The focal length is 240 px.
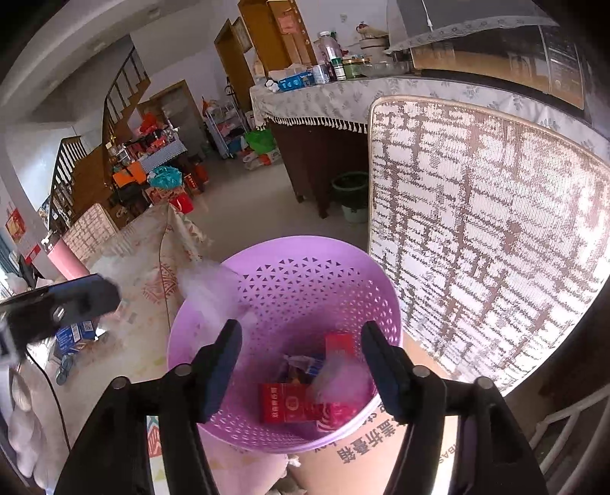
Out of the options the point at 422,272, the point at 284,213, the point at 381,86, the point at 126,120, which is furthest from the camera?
the point at 126,120

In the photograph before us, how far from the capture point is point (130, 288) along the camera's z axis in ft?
1.074

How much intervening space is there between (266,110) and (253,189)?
1.095m

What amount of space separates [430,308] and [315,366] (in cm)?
23.8

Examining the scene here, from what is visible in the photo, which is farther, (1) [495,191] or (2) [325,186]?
(2) [325,186]

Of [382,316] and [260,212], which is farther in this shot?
[260,212]

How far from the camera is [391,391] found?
0.071 m

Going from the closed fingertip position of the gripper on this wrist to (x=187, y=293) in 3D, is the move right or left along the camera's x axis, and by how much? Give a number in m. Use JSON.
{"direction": "left", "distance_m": 0.123}

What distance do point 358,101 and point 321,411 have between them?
859mm

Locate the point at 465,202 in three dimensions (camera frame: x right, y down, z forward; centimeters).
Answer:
(20.8, -7.7, 23.6)

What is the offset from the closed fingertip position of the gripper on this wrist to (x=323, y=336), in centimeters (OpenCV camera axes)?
(3.1, 6.9, 19.3)

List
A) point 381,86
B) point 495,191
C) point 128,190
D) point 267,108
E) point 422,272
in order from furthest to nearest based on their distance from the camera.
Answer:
point 128,190 → point 267,108 → point 381,86 → point 422,272 → point 495,191

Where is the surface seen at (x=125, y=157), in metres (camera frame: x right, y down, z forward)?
(-2.212, -1.326, 2.114)

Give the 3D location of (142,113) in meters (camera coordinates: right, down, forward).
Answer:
(-2.880, -2.712, 2.862)

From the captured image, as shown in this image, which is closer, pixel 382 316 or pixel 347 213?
pixel 382 316

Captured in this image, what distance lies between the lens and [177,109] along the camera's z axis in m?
3.430

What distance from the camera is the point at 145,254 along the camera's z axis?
1.288ft

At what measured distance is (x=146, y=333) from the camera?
0.787 ft

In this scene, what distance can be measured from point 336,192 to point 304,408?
122.8 centimetres

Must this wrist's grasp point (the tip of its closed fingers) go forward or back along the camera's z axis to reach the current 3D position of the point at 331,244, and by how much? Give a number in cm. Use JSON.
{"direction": "forward", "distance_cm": 11.0}

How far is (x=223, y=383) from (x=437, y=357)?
1.549 ft

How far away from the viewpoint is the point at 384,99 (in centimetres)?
27.5

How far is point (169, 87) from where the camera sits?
10.026ft

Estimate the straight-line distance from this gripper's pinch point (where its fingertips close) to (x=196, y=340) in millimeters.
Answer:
158

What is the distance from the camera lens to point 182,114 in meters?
3.535

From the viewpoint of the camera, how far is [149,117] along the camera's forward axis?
7.169 ft

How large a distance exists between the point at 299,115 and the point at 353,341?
3.651 feet
